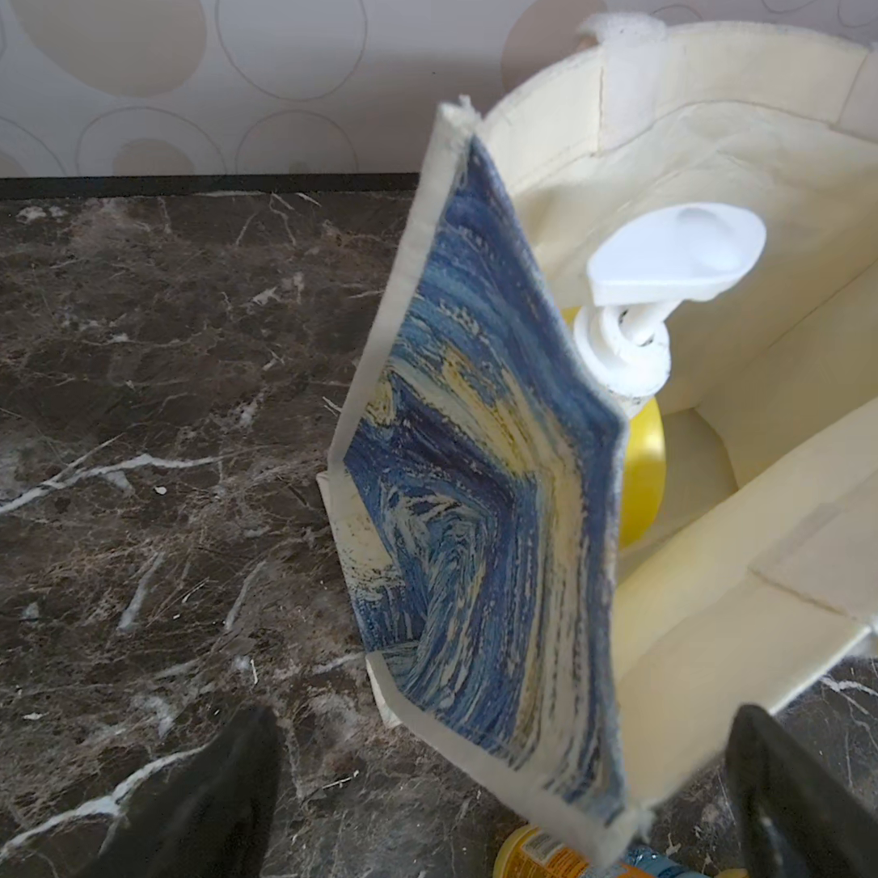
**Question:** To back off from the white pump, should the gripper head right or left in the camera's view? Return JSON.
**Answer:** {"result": "left"}

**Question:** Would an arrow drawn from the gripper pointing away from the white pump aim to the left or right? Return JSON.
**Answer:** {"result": "left"}

